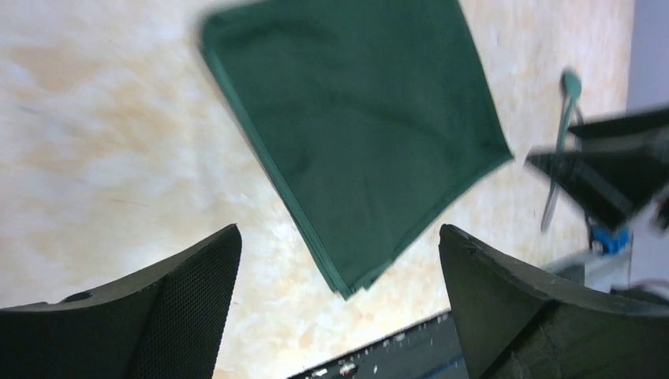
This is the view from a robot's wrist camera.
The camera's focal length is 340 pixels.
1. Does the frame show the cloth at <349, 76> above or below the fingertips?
above
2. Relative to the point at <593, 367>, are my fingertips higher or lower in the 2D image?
higher
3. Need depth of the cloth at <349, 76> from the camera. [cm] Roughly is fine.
approx. 29 cm
